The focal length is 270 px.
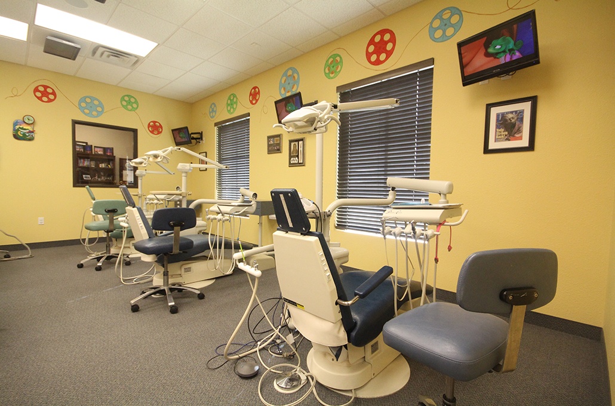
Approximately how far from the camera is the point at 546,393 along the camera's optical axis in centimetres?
142

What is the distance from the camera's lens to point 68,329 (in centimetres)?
201

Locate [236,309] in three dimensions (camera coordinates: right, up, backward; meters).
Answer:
(-0.62, -0.93, -2.38)

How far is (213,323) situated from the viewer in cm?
214

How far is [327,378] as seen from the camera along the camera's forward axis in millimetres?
1412

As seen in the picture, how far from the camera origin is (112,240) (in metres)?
5.00

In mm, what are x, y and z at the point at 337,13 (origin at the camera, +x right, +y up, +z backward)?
(310, 1949, -2818)

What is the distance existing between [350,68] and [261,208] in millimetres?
1931

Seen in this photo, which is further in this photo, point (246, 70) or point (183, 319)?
point (246, 70)

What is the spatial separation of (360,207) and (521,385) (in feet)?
6.77

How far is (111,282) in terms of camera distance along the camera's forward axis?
9.92 feet

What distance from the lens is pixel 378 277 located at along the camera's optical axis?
4.02 feet

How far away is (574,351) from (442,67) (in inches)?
93.6

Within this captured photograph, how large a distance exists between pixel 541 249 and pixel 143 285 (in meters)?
3.33

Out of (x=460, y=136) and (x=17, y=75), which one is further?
(x=17, y=75)

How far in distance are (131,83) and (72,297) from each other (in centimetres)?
395

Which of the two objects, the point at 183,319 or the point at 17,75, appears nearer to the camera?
the point at 183,319

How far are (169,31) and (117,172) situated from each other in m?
3.47

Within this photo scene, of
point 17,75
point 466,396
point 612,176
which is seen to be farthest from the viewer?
point 17,75

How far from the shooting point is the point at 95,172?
204 inches

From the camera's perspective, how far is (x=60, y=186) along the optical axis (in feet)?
15.3

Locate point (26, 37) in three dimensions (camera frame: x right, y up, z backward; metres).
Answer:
(-3.53, 2.08, -3.45)

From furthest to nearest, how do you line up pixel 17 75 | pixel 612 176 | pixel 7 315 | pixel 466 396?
pixel 17 75 > pixel 7 315 > pixel 612 176 > pixel 466 396
